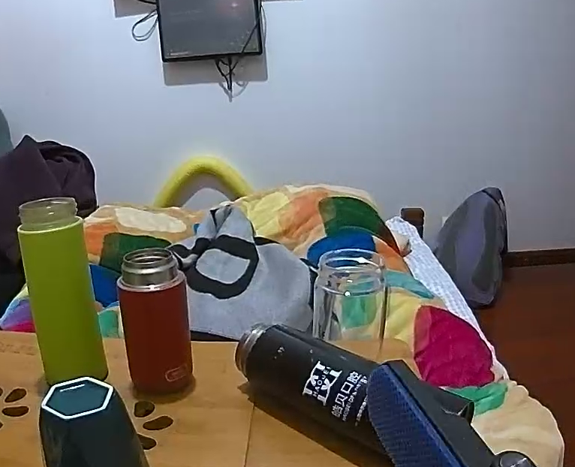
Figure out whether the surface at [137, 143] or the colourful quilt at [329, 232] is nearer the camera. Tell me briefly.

That would be the colourful quilt at [329, 232].

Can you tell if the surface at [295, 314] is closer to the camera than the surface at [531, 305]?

Yes

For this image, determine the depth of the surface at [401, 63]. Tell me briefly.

Estimated at 6.0 ft.

